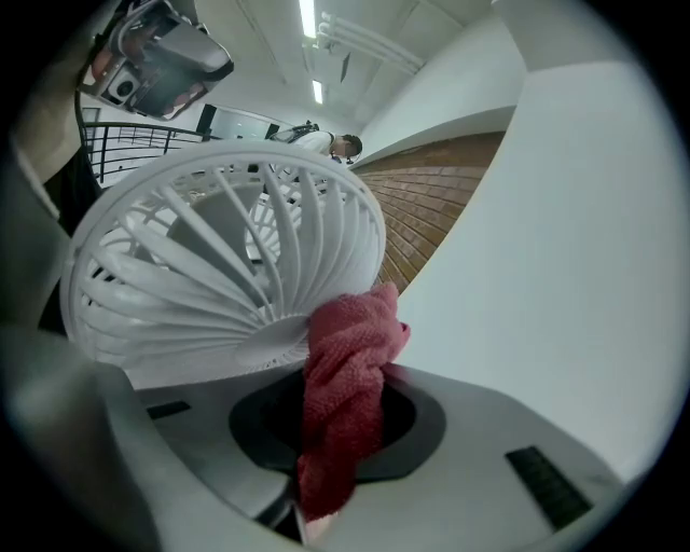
**Which of the spot at pixel column 413, row 173 and the spot at pixel column 375, row 151 is the camera farther from?**
the spot at pixel column 375, row 151

**What distance separates the spot at pixel column 410, row 378 from the camera?**
about 6.8 centimeters

**Need depth of the spot at pixel column 317, row 364 from the camera.**
about 7.6 centimeters

**Could you figure out which of the spot at pixel column 380, row 175 and the spot at pixel column 384, row 149 is farther away?**
the spot at pixel column 380, row 175

